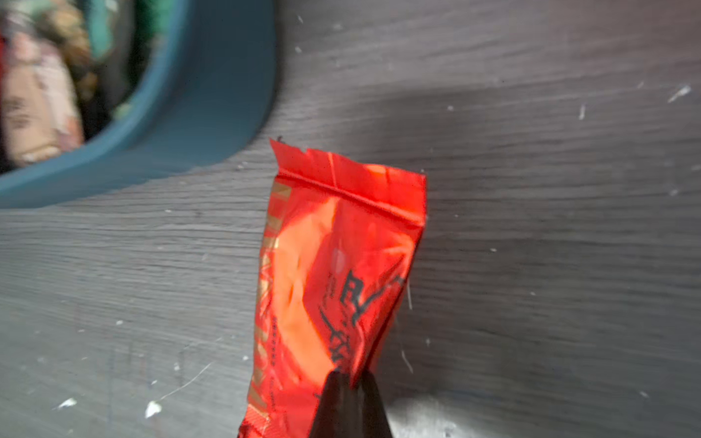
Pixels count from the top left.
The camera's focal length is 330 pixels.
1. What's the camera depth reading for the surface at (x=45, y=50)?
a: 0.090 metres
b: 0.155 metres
b
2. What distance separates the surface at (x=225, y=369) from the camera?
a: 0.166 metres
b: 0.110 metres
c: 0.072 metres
a
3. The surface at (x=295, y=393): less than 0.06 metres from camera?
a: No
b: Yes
a
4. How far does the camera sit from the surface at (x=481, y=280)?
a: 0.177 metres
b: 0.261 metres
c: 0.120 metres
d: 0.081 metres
c
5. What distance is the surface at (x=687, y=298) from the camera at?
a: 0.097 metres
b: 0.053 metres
a
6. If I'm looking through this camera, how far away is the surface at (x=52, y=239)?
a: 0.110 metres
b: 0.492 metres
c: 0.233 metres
c
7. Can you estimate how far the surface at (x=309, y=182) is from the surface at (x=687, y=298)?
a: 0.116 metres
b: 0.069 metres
a
